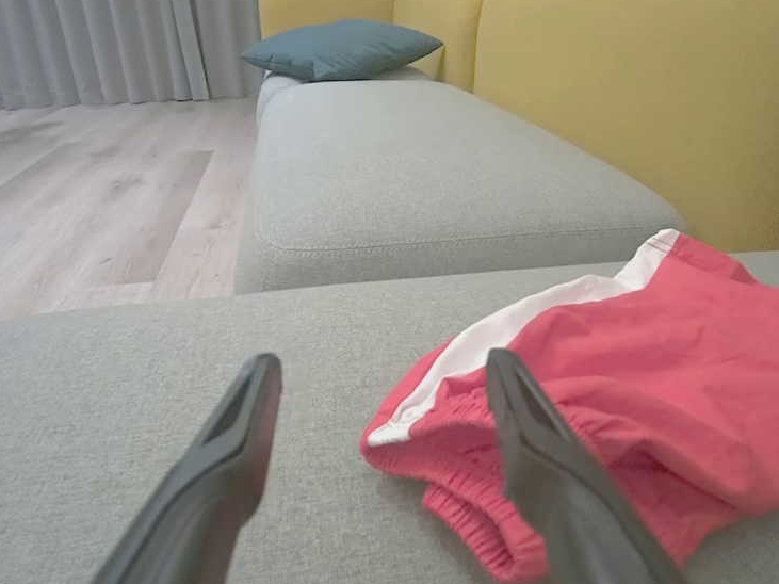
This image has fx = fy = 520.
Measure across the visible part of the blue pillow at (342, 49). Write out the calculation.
True size: about 65.4 cm
Opposite edges: (242, 54), (441, 45)
Size in pixels = sqrt((441 - 242)^2 + (54 - 45)^2) = 199 px
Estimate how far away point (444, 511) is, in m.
0.195
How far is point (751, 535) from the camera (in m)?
0.203
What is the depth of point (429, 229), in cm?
58.5
